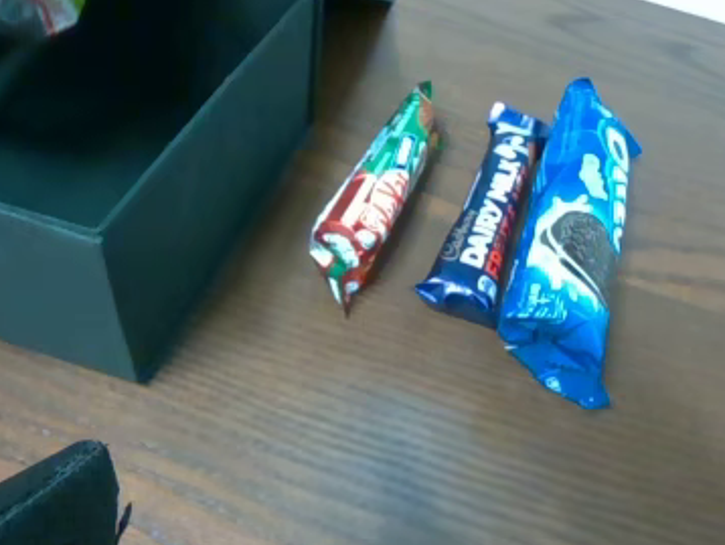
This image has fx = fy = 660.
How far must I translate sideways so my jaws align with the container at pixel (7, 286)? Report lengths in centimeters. 14.1 centimeters to the left
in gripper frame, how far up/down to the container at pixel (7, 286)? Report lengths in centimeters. 3.0 centimeters down
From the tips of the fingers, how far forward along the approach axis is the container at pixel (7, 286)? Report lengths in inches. 4.8 inches
